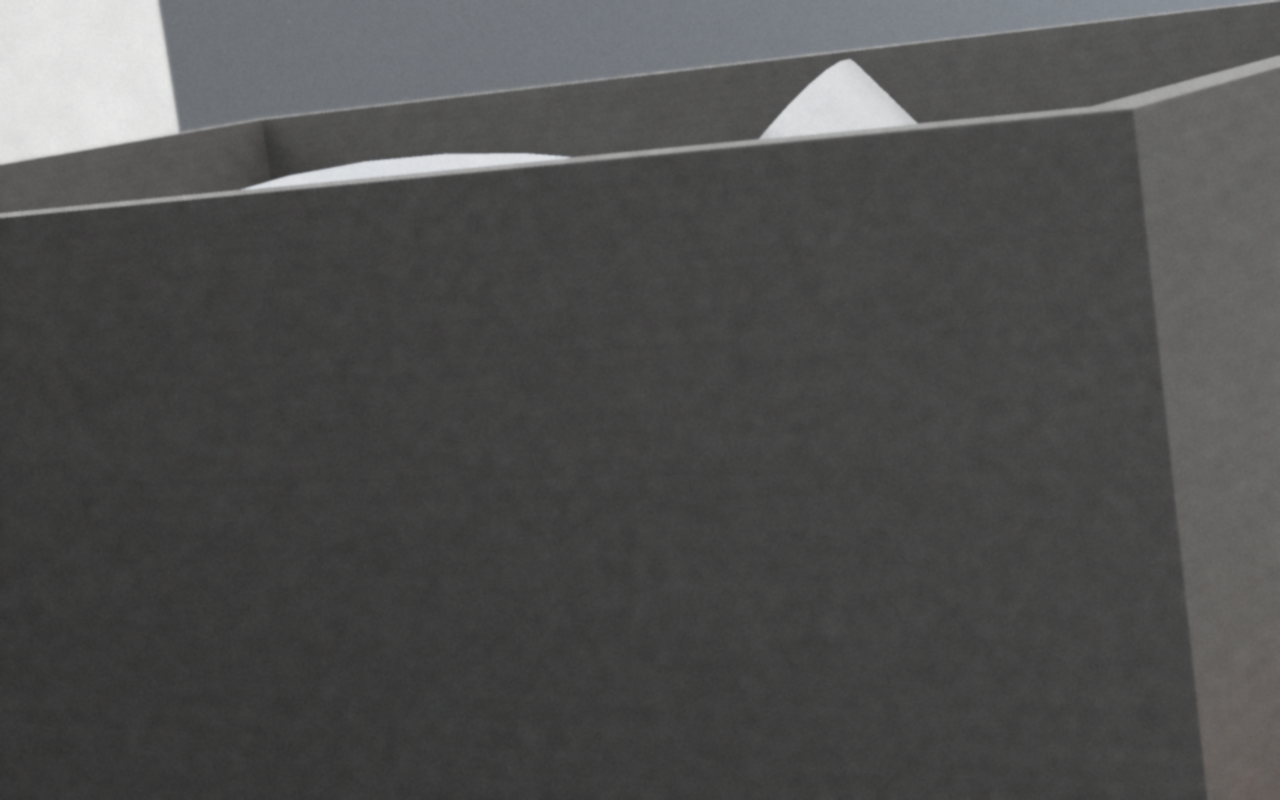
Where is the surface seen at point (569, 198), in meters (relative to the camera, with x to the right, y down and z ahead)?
(-0.010, -0.028, 0.368)

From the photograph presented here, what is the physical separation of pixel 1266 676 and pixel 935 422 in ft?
0.18

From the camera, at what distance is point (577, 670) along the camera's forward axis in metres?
0.38

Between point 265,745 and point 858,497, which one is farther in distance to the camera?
point 265,745

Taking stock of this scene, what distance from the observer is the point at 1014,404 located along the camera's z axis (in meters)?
0.34

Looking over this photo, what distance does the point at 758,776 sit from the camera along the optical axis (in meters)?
0.37

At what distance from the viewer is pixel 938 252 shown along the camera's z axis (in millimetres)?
339

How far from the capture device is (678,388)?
365mm

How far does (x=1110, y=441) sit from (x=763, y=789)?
7.4cm

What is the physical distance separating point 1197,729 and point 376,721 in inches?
5.18

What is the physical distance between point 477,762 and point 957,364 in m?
0.10

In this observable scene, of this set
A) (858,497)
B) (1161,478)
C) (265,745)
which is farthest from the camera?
(265,745)

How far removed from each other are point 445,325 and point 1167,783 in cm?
12.0

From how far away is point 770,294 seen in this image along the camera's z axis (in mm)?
354

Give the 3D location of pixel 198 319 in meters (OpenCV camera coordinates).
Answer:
(-0.067, -0.012, 0.410)

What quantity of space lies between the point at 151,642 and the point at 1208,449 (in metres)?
0.18

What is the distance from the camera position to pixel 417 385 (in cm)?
38.9

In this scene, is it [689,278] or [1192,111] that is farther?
[689,278]

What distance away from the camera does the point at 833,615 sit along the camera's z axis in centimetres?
35.9

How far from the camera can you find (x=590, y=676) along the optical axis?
0.38 m

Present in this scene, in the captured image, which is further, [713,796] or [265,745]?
[265,745]

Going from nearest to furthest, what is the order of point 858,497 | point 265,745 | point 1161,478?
1. point 1161,478
2. point 858,497
3. point 265,745

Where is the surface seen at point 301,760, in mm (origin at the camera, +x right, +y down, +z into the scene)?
(-52, 56, 417)
